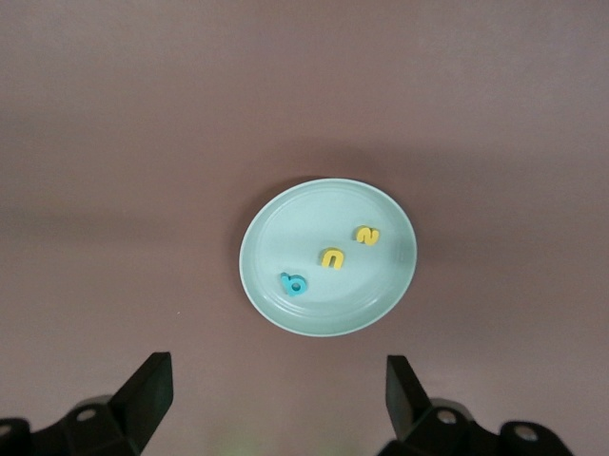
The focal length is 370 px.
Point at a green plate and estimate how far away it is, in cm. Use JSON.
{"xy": [309, 298], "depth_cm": 44.7}
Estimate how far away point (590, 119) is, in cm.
39.2
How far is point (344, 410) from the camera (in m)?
0.530
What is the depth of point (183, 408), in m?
0.505
